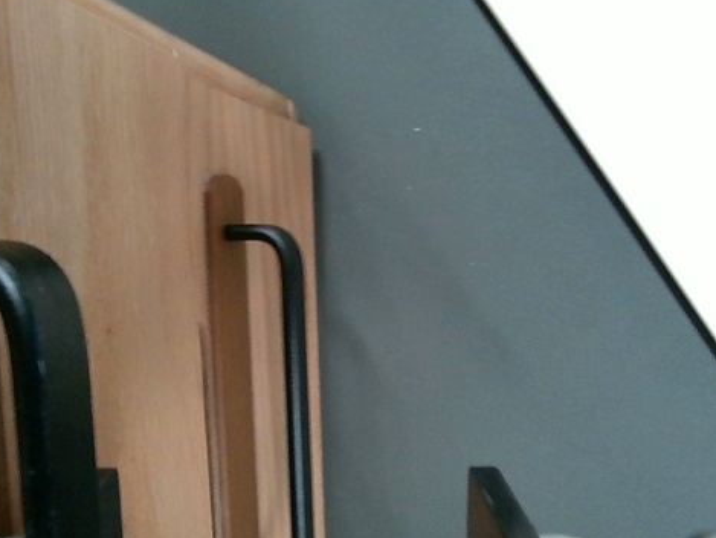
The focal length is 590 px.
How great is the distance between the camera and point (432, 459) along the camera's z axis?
1.213 feet

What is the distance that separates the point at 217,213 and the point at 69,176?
7.9cm

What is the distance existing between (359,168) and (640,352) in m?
0.19

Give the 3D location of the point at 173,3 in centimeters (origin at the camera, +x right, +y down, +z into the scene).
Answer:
(-12.5, -17.9, 39.1)

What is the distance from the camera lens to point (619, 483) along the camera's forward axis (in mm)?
341

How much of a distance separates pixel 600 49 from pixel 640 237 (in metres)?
0.10

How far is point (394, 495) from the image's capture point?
37.8 cm

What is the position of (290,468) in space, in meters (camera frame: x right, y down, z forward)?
(-0.029, 0.085, 0.247)

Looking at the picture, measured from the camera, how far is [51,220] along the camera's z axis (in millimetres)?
162

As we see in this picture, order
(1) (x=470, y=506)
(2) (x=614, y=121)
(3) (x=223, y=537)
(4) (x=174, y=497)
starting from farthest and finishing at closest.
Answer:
(2) (x=614, y=121), (3) (x=223, y=537), (4) (x=174, y=497), (1) (x=470, y=506)

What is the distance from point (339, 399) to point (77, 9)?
276 millimetres

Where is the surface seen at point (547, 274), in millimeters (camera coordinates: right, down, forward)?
(108, 3, 342)

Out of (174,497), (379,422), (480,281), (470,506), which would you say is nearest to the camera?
(470,506)

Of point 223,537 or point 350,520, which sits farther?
point 350,520

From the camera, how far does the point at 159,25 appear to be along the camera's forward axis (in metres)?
0.40

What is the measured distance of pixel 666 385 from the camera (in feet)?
1.08

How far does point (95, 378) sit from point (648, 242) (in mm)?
284

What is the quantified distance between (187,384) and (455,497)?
8.57 inches

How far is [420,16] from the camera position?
0.35 meters

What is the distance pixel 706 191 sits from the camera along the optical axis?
0.32 meters

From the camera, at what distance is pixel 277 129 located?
1.011 ft

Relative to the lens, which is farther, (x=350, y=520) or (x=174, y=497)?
(x=350, y=520)

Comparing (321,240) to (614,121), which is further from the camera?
(321,240)
